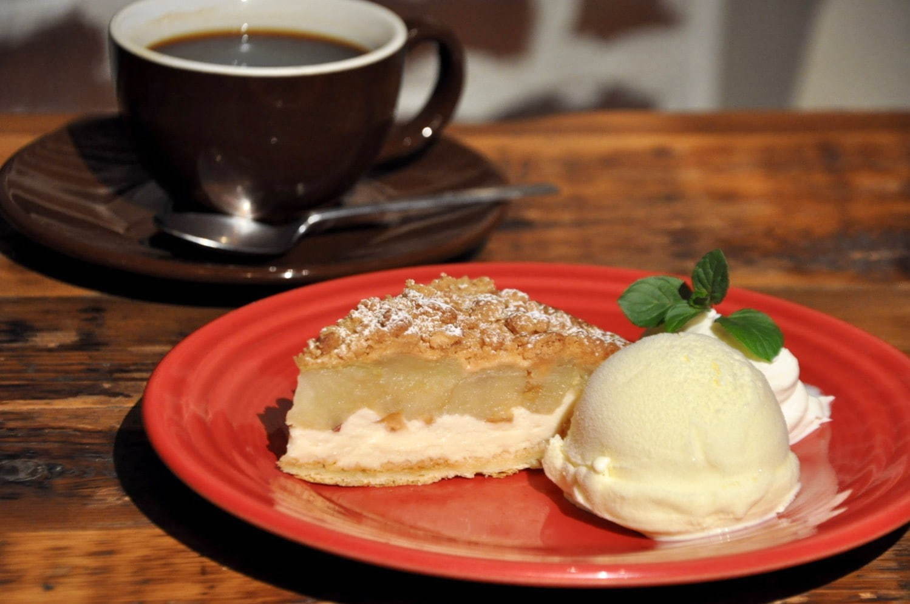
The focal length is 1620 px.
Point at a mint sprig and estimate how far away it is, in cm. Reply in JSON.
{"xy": [699, 300], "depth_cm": 44.5}
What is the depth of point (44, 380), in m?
0.45
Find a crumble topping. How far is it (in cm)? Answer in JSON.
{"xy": [459, 328], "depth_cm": 42.5}
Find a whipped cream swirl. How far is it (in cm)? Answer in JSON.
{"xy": [780, 381], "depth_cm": 43.1}
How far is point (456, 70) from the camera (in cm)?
58.1
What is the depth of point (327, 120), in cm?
50.7
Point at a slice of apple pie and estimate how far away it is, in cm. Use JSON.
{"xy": [437, 386], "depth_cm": 42.1}
